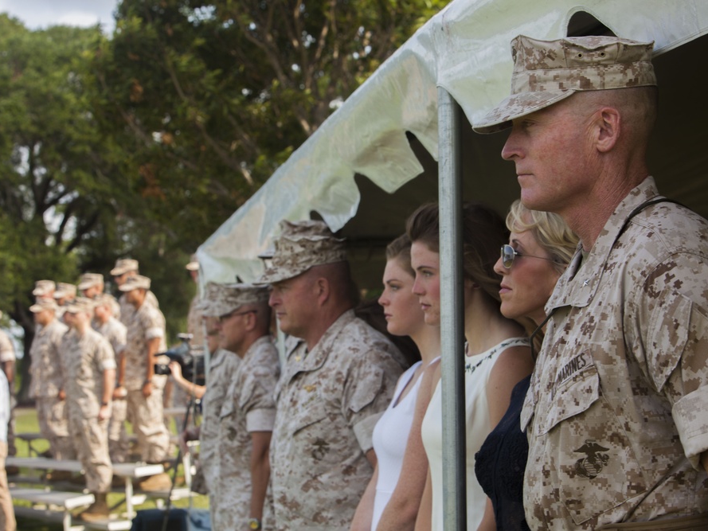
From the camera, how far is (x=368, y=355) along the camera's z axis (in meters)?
3.81

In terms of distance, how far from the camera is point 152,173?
9919 millimetres

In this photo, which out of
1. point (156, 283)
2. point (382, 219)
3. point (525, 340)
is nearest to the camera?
point (525, 340)

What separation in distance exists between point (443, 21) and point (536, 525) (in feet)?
4.22

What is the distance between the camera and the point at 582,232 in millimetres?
1911

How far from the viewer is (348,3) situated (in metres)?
9.33

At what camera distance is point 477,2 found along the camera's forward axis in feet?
7.73

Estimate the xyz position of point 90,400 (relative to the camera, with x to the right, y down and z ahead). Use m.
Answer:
(-3.00, 1.53, 11.08)

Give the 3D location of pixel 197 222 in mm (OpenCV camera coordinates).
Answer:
(-1607, -443, 10052)

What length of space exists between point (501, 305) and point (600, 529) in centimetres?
101

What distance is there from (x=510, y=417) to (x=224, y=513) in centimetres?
297

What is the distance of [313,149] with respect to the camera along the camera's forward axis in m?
3.83

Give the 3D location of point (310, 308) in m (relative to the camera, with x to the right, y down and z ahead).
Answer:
(-0.18, 0.18, 4.17)

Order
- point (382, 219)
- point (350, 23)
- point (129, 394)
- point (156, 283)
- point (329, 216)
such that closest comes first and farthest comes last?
point (329, 216) → point (382, 219) → point (350, 23) → point (129, 394) → point (156, 283)

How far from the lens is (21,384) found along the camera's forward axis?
3004 cm

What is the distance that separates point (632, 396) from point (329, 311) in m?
2.58

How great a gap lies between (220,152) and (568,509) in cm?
788

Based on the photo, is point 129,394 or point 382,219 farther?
point 129,394

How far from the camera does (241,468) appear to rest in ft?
16.4

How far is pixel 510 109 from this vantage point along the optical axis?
1876 millimetres

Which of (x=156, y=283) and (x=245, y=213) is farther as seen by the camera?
(x=156, y=283)

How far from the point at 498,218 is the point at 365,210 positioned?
1668 millimetres

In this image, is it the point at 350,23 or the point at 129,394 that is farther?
the point at 129,394
